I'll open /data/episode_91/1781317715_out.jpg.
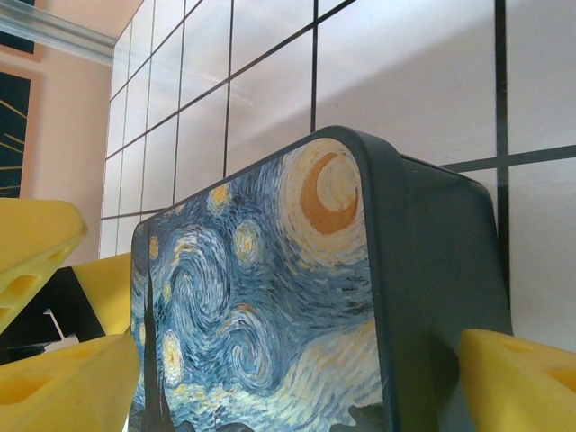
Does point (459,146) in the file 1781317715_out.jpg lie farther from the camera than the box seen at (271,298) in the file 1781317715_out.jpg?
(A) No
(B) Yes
B

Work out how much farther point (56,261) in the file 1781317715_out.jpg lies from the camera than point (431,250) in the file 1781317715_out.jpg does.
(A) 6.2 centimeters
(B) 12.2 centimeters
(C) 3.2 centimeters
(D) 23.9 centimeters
C

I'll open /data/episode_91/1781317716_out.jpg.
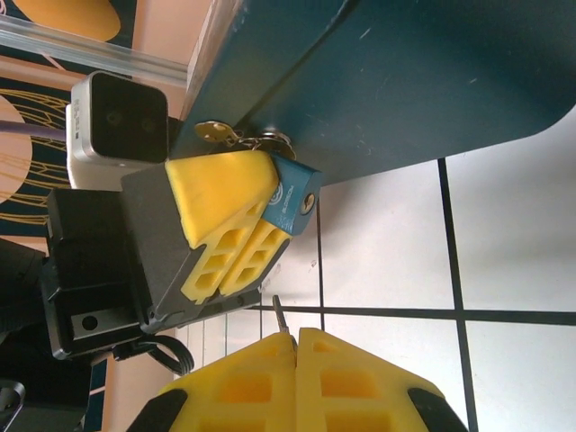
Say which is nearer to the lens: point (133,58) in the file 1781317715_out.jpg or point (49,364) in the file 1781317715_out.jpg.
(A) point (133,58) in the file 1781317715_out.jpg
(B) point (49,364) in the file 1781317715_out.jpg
B

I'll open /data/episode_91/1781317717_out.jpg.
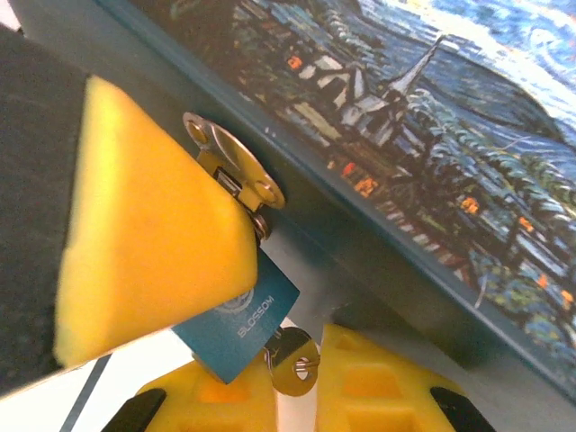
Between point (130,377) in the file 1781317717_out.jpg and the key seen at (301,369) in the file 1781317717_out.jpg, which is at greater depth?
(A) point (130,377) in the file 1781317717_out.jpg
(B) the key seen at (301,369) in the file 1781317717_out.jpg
A

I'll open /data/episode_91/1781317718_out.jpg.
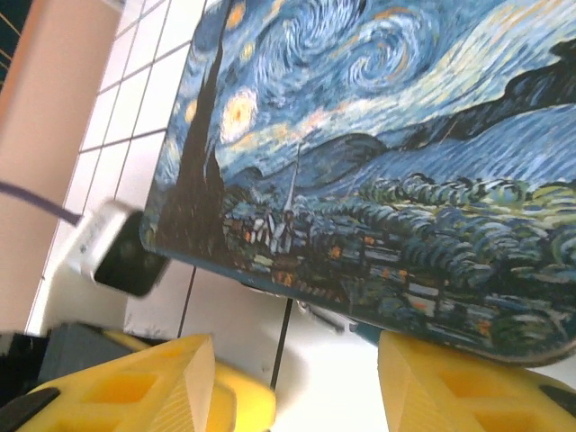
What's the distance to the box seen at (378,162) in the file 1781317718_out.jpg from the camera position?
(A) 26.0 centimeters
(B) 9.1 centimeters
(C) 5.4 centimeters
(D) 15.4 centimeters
B

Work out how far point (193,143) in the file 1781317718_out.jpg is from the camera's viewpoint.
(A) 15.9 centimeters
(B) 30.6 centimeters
A

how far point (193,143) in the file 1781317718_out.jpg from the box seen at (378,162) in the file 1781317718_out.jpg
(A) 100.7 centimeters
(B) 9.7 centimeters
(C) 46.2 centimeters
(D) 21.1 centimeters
B

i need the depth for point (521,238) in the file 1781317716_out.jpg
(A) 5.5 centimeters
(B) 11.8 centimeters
B

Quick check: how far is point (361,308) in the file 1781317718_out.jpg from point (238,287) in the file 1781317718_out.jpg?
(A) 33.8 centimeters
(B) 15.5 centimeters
B

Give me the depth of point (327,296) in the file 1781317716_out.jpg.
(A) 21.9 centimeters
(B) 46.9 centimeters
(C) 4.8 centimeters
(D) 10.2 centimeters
A

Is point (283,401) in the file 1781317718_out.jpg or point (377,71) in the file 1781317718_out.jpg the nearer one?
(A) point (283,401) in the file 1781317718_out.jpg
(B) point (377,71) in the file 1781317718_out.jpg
B

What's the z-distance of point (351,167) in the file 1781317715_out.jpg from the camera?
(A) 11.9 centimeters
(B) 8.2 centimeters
B

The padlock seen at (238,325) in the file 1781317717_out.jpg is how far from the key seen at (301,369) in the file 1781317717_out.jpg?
1.7 centimeters

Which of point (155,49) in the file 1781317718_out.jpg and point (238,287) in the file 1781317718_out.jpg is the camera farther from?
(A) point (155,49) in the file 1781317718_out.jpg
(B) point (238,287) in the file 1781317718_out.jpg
A

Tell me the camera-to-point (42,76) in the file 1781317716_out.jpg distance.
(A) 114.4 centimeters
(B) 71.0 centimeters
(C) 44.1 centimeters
B

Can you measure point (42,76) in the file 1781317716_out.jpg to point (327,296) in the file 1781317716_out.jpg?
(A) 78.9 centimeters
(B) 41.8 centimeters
A

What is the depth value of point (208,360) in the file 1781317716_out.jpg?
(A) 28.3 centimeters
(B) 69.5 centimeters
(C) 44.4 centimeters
C

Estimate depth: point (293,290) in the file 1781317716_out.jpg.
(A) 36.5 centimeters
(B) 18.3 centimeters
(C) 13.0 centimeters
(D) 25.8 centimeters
D

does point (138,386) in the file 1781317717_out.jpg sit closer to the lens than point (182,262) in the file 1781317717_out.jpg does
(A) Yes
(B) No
B

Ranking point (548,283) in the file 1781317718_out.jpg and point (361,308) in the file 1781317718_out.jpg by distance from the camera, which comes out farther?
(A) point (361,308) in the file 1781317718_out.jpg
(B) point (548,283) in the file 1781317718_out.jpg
A

